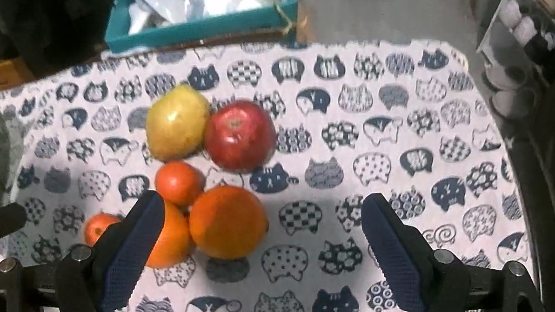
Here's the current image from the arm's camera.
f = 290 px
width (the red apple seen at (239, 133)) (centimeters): 6.5
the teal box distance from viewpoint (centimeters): 46.4
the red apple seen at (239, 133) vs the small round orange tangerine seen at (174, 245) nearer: small round orange tangerine
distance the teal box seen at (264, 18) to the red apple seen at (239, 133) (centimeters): 28.1
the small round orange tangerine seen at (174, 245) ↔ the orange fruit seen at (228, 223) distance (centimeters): 4.8
